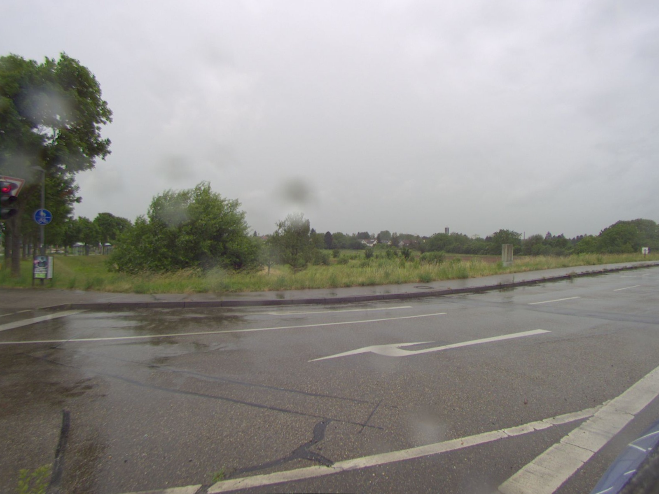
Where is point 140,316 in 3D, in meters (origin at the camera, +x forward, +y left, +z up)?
(9.21, 4.33, -1.54)

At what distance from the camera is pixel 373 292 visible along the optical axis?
15253 millimetres

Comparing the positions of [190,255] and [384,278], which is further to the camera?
[190,255]

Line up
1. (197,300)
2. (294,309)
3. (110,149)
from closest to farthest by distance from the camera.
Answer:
1. (294,309)
2. (197,300)
3. (110,149)

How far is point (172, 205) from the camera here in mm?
22871

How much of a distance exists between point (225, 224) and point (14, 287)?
9.44 meters

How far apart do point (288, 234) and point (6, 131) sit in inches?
1267

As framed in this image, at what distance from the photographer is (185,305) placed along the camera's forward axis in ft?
36.6

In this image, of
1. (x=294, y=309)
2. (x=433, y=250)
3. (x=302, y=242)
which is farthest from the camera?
(x=433, y=250)

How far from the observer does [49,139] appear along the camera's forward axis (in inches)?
734

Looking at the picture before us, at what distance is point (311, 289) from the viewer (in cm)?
1382

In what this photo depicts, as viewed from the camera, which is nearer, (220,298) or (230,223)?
(220,298)

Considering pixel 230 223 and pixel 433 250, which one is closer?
pixel 230 223

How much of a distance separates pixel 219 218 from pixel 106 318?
13.1 m

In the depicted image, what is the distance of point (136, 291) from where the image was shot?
43.6ft

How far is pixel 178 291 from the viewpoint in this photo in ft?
43.5

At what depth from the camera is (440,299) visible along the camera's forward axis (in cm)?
1239

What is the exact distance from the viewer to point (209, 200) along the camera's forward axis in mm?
25347

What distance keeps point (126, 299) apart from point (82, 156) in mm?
12498

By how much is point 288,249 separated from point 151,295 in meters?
33.9

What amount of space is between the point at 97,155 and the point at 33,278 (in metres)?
6.60

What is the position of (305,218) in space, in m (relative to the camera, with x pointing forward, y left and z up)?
(48.02, 2.84, 3.17)

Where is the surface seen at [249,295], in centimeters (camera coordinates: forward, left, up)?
(1376, 273, -159)
